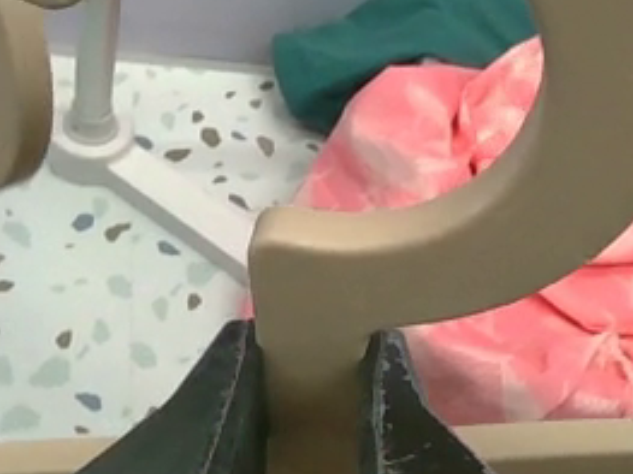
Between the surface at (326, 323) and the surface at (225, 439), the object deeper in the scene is the surface at (326, 323).
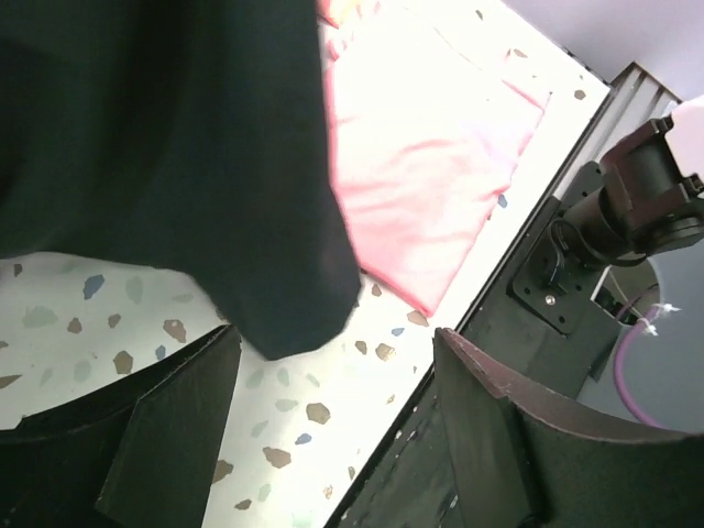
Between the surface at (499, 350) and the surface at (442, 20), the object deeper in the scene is the surface at (442, 20).
